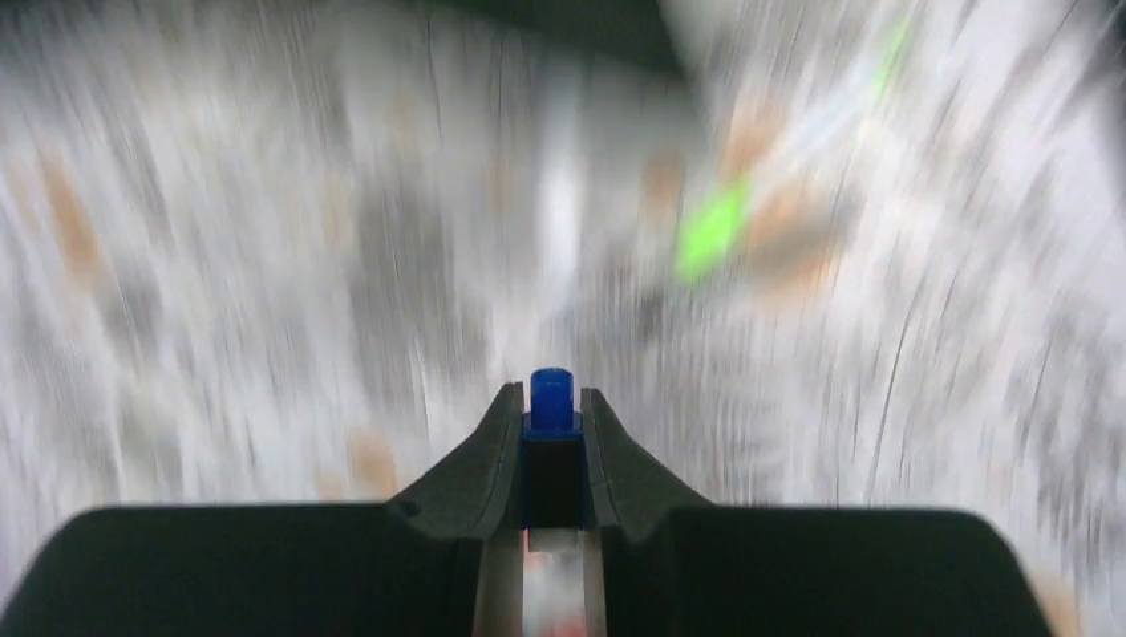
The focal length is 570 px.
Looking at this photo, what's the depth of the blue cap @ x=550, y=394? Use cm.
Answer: Around 11.7 centimetres.
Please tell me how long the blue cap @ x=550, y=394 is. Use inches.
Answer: Around 0.5 inches.
